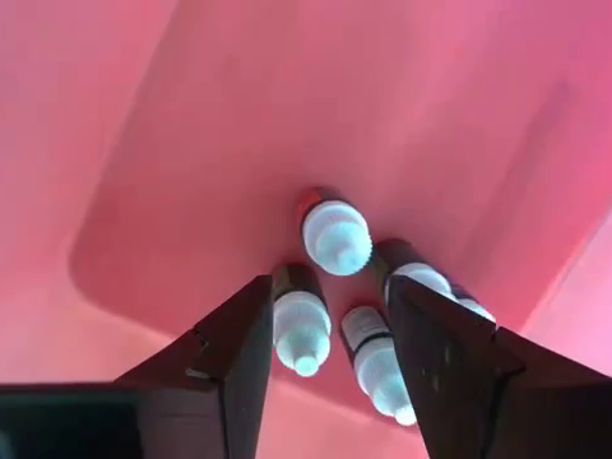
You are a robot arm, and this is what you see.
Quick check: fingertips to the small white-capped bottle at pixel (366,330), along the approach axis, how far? 0.021 meters
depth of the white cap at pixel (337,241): 0.102 meters
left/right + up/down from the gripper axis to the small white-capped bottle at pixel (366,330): right by 0.011 meters, down by 0.023 meters
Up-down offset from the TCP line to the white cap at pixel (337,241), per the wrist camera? up by 0.017 meters
